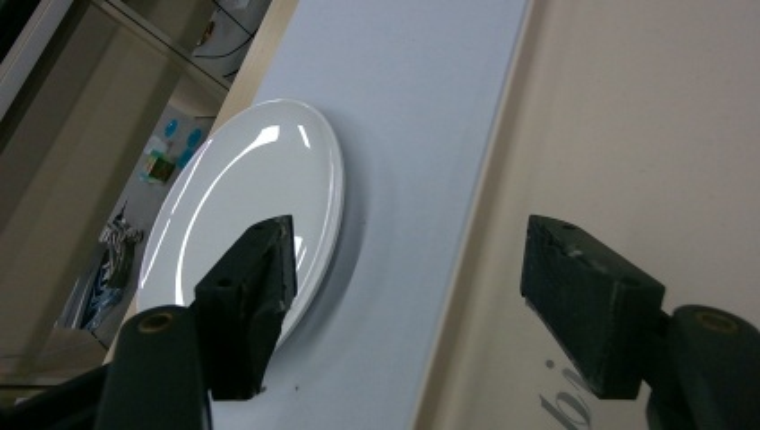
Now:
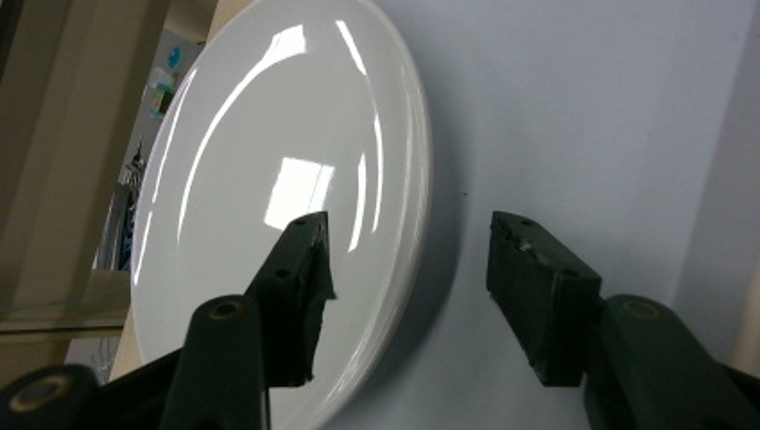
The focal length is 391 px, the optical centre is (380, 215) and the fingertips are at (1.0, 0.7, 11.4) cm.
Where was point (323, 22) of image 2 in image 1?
[291, 125]
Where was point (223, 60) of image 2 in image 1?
[225, 143]
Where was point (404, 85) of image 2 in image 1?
[330, 158]
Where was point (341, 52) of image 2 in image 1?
[299, 143]
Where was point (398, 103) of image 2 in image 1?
[326, 169]
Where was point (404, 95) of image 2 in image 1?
[329, 164]
